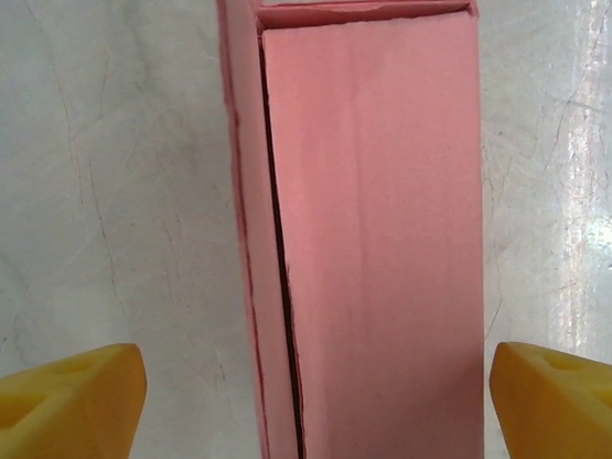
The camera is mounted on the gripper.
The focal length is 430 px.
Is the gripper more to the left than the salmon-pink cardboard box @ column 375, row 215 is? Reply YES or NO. YES
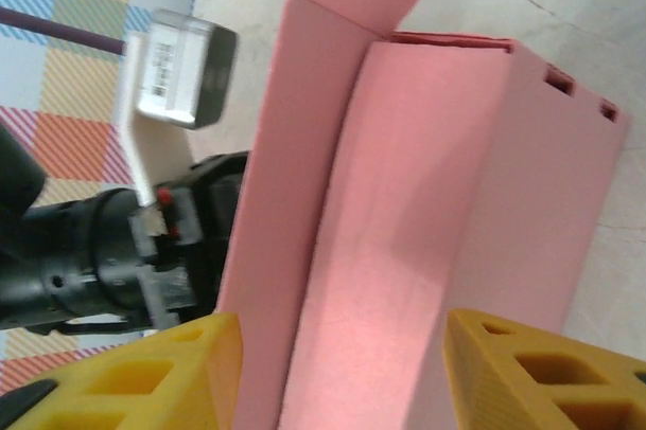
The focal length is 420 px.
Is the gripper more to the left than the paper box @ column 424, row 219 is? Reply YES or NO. YES
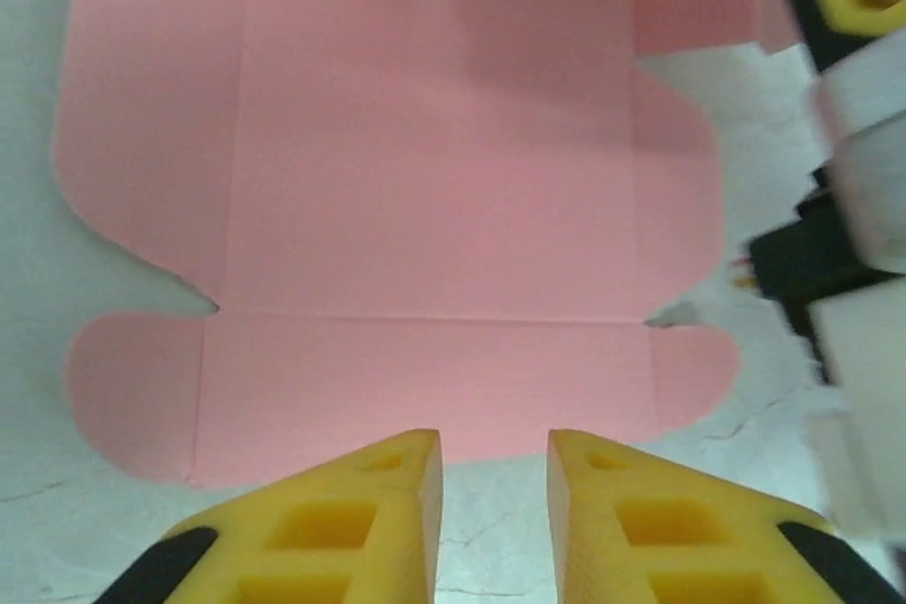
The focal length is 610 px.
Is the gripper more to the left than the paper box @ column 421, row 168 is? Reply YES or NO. NO
